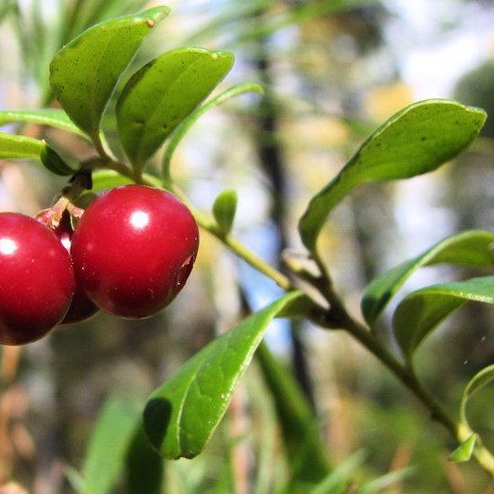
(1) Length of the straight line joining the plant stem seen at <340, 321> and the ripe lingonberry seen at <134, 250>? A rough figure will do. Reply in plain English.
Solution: The plant stem seen at <340, 321> and the ripe lingonberry seen at <134, 250> sit about 2 cm from each other.
